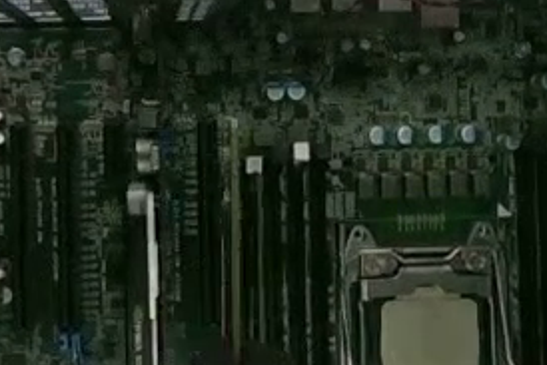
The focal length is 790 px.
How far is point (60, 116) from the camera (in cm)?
35.2
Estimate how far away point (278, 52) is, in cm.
35.6
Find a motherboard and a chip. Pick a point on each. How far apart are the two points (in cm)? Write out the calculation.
Motherboard: at (52, 246), depth ≈ 34.8 cm
Chip: at (430, 344), depth ≈ 34.5 cm
Gap in the image plane ≈ 17.1 cm
Depth gap = 34.8 − 34.5 = 0.3 cm
Straight-line distance = √(gap in the image plane² + depth gap²) = √(17.1² + 0.3²) = 17.1 cm
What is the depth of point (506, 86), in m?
0.36
